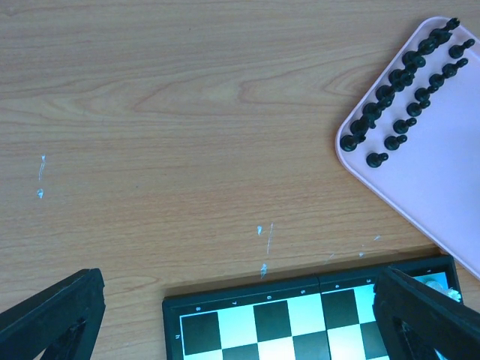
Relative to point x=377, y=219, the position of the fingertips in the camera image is lower.
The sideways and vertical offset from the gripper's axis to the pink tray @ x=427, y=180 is 0.201 m to the right and 0.057 m down.
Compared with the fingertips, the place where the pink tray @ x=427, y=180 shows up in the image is higher.
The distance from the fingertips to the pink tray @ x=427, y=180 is 0.297 m.
